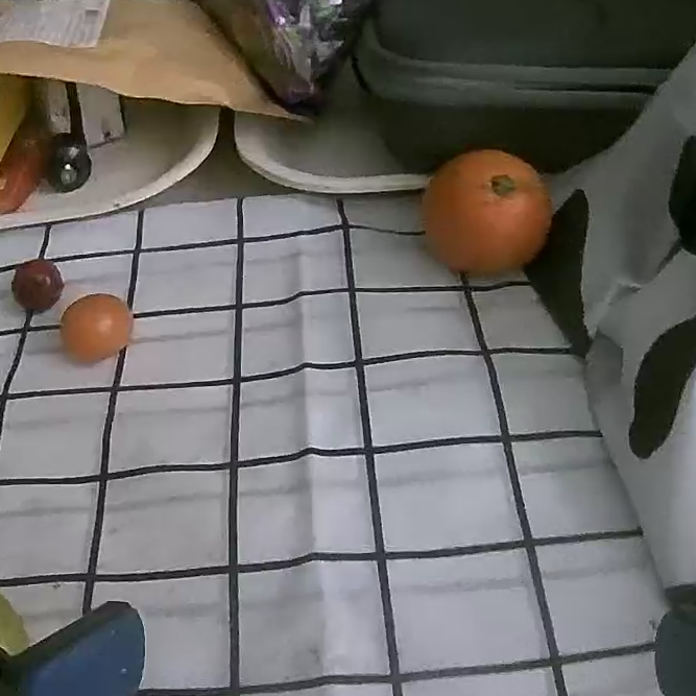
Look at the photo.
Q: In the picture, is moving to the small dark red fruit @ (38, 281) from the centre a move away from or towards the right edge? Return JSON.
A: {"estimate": "away from"}
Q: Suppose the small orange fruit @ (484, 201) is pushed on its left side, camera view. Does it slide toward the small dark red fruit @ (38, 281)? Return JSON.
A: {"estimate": "no"}
